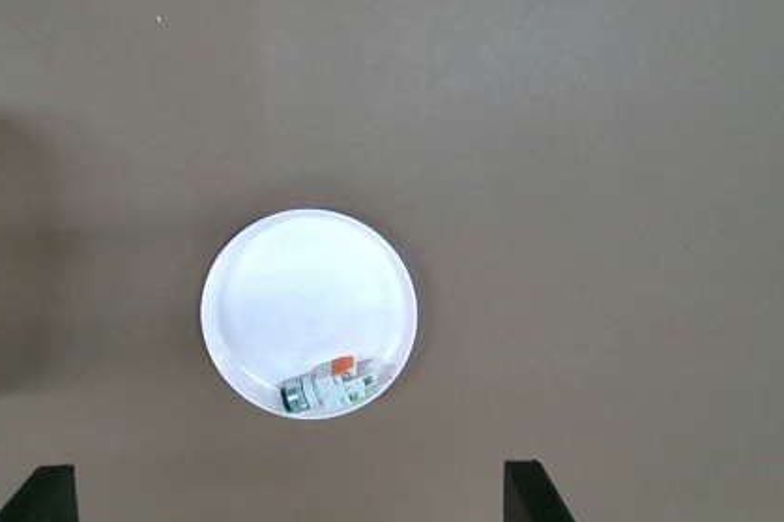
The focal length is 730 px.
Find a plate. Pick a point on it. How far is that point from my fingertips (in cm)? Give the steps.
Where the fingertips would meet: at (291, 476), depth ≈ 16.4 cm
Plate: at (307, 289), depth ≈ 62.6 cm
Forward = object depth − fingertip depth = 62.6 − 16.4 = 46.2 cm
Right of the fingertips ≈ -1.6 cm
Down from the fingertips ≈ 0.6 cm
Straight-line distance = √(forward² + right² + down²) = √(46.2² + (-1.6)² + 0.6²) = 46.2 cm
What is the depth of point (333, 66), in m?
0.606
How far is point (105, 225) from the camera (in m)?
0.629
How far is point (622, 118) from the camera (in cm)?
60.4
